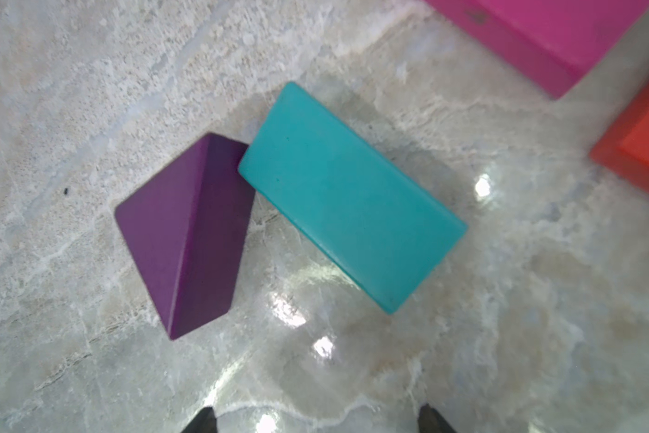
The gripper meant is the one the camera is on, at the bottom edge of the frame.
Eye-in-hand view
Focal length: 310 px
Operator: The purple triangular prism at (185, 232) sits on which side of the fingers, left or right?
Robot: Pretty sure it's left.
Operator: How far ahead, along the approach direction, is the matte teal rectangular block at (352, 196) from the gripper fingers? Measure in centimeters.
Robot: 1.6 cm.
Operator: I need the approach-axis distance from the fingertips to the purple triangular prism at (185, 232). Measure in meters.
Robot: 0.015 m.
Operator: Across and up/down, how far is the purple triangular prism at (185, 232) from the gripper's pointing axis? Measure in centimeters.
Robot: You'd move 3.8 cm left and 5.3 cm up.
